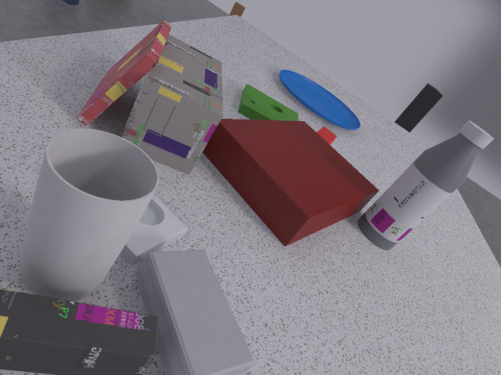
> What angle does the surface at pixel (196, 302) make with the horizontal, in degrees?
0
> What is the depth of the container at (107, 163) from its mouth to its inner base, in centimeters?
7.7
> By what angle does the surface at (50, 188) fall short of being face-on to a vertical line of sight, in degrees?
90
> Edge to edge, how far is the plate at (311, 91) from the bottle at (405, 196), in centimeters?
26.9
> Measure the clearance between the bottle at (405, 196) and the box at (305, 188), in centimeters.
0.8
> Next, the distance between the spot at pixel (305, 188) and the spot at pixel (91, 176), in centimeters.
20.8
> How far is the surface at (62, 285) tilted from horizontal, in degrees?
86
